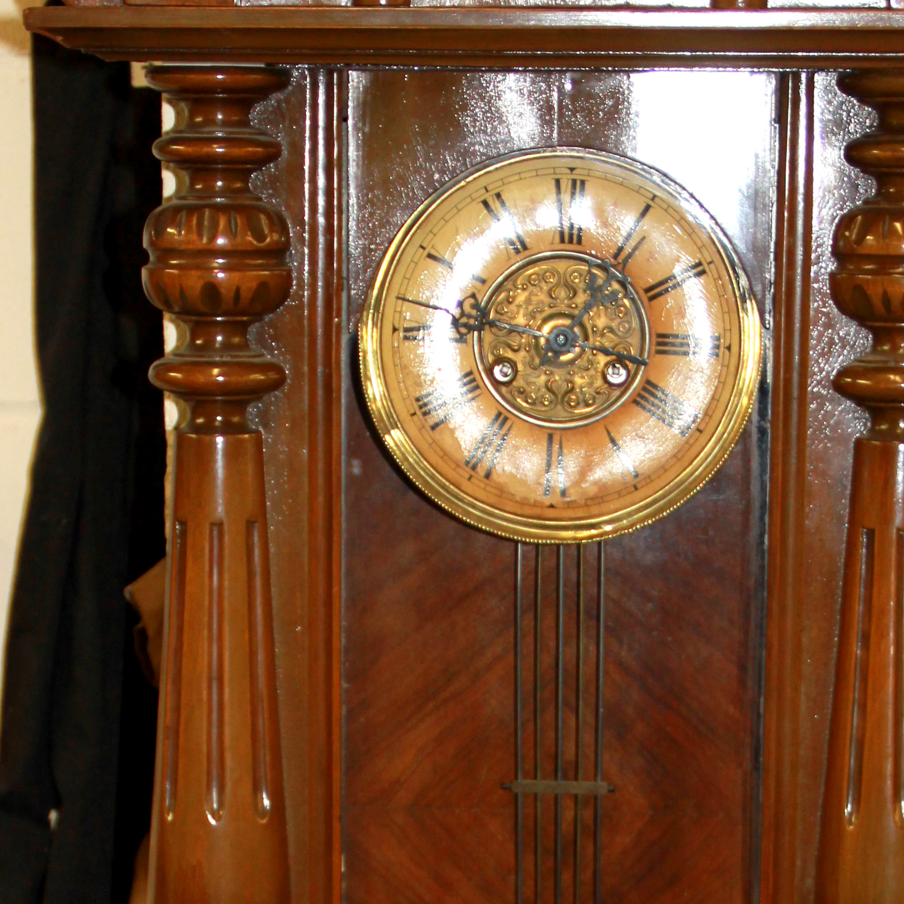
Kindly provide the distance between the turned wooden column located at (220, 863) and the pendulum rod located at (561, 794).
Around 0.17 meters
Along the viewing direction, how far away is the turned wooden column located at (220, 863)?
Around 1.26 meters
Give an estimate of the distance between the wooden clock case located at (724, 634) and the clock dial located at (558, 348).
Around 0.15 meters
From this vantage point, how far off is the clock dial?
Around 1.28 meters
